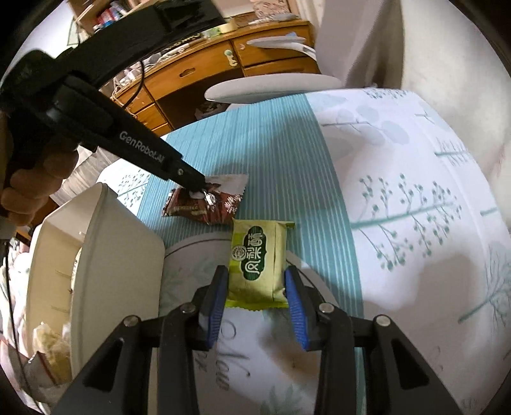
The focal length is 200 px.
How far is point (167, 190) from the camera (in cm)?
21.4
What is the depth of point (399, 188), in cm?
13.6
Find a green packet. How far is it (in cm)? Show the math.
Position in the image: (258, 244)
Endpoints: (256, 310), (263, 220)
Size in pixels = sqrt((263 - 256)**2 + (310 - 220)**2) = 90 px
Real size ~ 6.1 cm
Depth = focal length * real size / size in pixels = 200 * 6.1 / 90 = 13.6 cm
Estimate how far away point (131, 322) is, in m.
0.064
